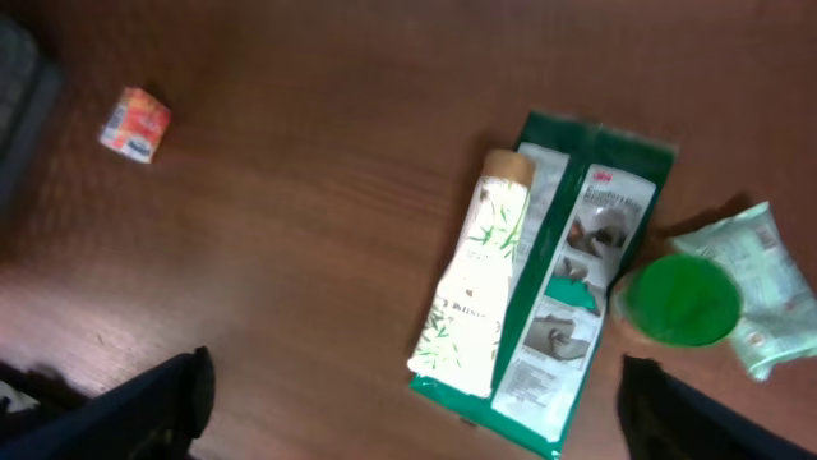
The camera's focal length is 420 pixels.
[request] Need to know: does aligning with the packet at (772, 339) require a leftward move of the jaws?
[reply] No.
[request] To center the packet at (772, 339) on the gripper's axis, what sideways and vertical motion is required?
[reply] Right: 10.9 in / down: 5.3 in.
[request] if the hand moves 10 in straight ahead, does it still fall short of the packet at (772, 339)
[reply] No.
